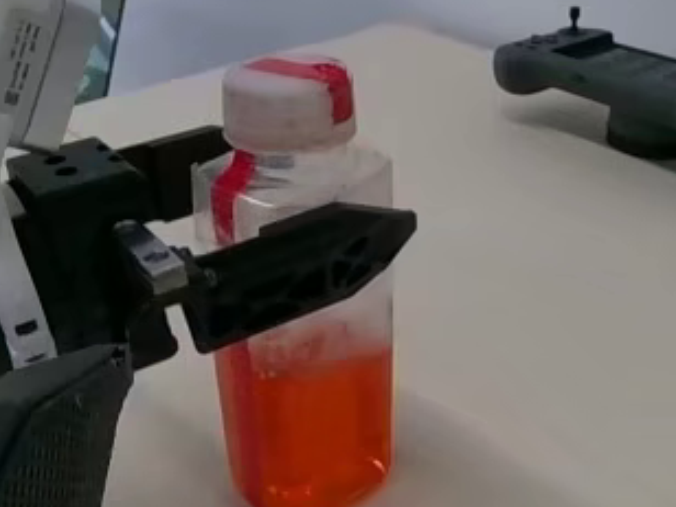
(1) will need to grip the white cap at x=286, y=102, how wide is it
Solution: 35 millimetres.
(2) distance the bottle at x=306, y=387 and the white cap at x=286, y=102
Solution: 88 millimetres.
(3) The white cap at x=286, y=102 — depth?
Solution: 230 millimetres.
